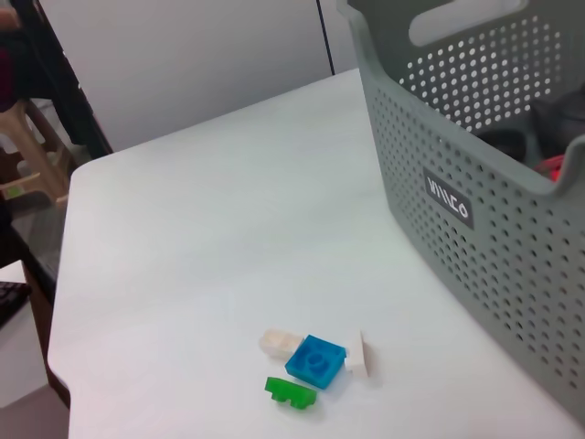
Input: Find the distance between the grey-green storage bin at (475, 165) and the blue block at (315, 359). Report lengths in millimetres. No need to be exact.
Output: 175 millimetres
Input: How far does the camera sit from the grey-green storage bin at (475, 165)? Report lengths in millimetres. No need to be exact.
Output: 290 millimetres
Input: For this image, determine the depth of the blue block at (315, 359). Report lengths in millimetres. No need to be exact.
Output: 383 millimetres
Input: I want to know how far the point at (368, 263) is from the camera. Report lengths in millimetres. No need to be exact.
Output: 461 millimetres
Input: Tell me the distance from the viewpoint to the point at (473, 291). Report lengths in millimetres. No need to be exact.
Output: 357 millimetres
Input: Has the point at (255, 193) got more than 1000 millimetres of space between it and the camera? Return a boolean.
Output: false
